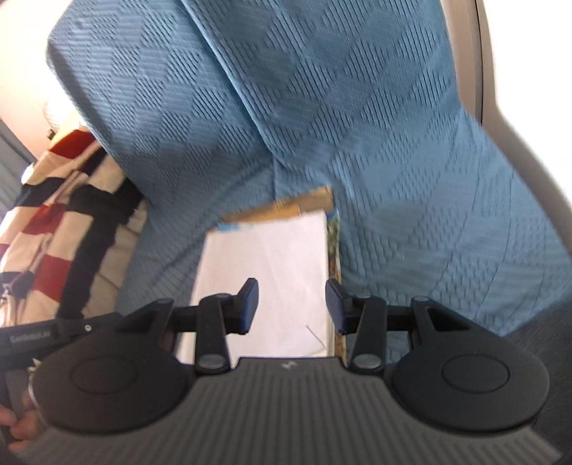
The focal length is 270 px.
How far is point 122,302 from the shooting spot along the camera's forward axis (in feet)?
1.520

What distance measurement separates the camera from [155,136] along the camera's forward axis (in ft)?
1.515

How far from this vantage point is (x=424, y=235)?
30.2cm

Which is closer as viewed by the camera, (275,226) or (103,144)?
(275,226)

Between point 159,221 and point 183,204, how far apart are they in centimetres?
8.1

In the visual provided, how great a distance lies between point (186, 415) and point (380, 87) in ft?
1.386

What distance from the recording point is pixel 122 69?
1.148 feet

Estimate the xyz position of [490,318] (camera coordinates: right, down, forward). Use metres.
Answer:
(0.210, 0.101, 0.208)

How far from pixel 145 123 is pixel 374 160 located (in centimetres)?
43.3

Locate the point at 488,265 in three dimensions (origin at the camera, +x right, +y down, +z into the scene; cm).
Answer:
(22.8, 5.0, 24.1)

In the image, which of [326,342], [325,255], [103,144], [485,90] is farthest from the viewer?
[103,144]

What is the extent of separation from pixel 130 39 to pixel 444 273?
58.2cm

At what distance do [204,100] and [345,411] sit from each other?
18.21 inches

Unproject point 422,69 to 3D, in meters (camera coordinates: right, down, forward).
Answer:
(0.195, -0.227, 0.310)

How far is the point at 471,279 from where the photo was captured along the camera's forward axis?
24.4 centimetres

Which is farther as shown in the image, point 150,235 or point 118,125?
point 150,235

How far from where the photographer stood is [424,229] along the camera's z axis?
307 millimetres

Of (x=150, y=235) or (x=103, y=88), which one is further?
(x=150, y=235)

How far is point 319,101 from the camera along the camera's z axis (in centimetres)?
38.2

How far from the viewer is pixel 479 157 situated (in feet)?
1.071

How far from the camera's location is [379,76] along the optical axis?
33.4 cm

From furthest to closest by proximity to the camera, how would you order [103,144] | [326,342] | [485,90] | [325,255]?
[103,144], [485,90], [325,255], [326,342]
